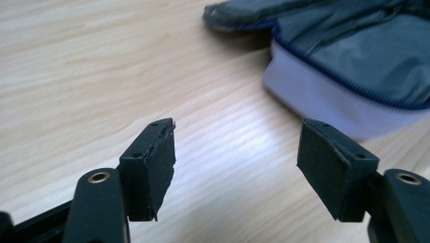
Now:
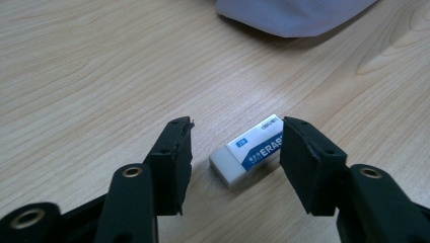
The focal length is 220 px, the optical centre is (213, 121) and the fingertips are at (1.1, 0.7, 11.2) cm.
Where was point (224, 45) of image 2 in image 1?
[267, 123]
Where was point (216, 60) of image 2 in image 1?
[257, 141]
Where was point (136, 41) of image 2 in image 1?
[180, 103]
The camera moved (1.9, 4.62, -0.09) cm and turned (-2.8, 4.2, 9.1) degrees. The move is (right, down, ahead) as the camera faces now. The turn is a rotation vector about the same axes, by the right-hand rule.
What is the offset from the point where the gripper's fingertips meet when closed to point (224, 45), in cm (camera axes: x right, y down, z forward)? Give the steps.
Match in image 1: (267, 123)
Lens distortion: small
Corrected for the turn = (267, 123) rotated by (2.8, -4.2, -9.1) degrees = (249, 105)
Parallax in y = 105 - 45 = 60 px
Pixels from centre = 105 - 121 = -16 px
Depth = (focal length * move down - pixels from centre * move ahead) / parallax = (220 * 4.62 - (-16) * (-0.09)) / 60 = (1016.4 - 1.44) / 60 = 1014.96 / 60 = 16.9 cm
Right of the camera = (x - centre x) * depth / focal length = (224 - 213) * 16.9 / 220 = 0.8 cm
Down from the camera = (y - centre y) * depth / focal length = (45 - 121) * 16.9 / 220 = -5.8 cm
Offset = (right, down, depth) - fingertips = (0.8, -5.8, 16.9) - (1.1, 0.7, 11.2) = (-0.3, -6.5, 5.7) cm
Between the fingers? no
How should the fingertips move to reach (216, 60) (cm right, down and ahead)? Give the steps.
Match in image 1: (257, 141)
Lens distortion: small
Corrected for the turn = (257, 141) rotated by (2.8, -4.2, -9.1) degrees = (242, 124)
Parallax in y = 124 - 60 = 64 px
Pixels from centre = 124 - 121 = 3 px
Depth = (focal length * move down - pixels from centre * move ahead) / parallax = (220 * 4.62 - 3 * (-0.09)) / 64 = (1016.4 - (-0.27)) / 64 = 1016.67 / 64 = 15.9 cm
Right of the camera = (x - centre x) * depth / focal length = (216 - 213) * 15.9 / 220 = 0.2 cm
Down from the camera = (y - centre y) * depth / focal length = (60 - 121) * 15.9 / 220 = -4.4 cm
Offset = (right, down, depth) - fingertips = (0.2, -4.4, 15.9) - (1.1, 0.7, 11.2) = (-0.9, -5.1, 4.7) cm
Between the fingers? no
